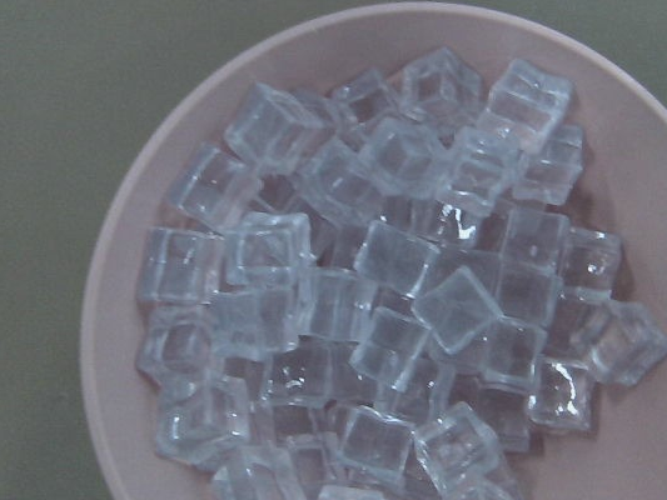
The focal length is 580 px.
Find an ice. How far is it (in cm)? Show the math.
Location: (213, 191)
Edge pixels: (194, 218), (236, 159)
Apparent size = √((236 − 194)² + (218 − 159)²) = 72 px
Real size ≈ 2.2 cm
Distance = focal length × real size ÷ apparent size = 580 × 2.2 ÷ 72 = 17.7 cm
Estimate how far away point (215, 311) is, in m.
0.185
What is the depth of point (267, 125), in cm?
18.1
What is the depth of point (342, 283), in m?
0.197
